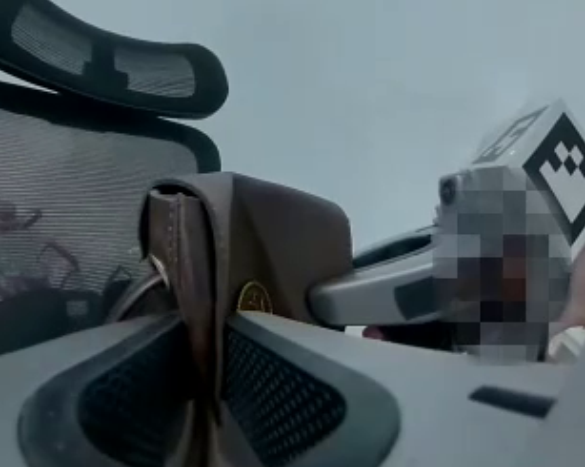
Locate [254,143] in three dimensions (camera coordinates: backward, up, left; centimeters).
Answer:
(-72.4, 23.2, 9.2)

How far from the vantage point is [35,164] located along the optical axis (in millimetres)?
258

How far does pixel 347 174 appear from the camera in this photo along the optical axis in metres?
0.800

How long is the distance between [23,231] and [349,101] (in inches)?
29.83

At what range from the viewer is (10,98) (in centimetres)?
22.1

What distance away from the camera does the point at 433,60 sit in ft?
2.355

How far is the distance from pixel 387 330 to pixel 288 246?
75 mm

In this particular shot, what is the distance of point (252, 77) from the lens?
0.656 m

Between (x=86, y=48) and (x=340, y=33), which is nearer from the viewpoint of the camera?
(x=86, y=48)

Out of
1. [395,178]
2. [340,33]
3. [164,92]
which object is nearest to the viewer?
[164,92]

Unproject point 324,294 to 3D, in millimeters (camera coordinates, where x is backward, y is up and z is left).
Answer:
(-168, -34, -18)

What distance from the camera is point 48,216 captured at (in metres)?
0.275

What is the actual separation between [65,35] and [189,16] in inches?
17.68

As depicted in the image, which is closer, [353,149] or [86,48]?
[86,48]

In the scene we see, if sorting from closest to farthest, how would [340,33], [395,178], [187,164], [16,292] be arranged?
[16,292], [187,164], [340,33], [395,178]

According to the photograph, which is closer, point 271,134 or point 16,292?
point 16,292

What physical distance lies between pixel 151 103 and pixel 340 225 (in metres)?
0.319

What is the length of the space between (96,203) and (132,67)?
0.687ft

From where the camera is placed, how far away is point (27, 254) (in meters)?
0.250

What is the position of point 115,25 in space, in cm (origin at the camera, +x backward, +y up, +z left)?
(-52.6, 54.7, 43.6)

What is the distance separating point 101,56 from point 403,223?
0.867 metres

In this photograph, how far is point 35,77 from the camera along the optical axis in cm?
19.1

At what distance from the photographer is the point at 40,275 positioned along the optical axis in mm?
265
